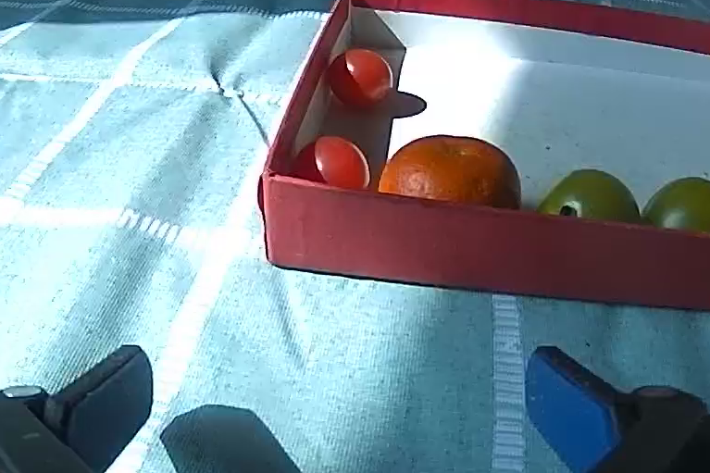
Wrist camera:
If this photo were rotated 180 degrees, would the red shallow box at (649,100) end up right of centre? No
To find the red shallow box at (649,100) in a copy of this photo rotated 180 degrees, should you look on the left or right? Left
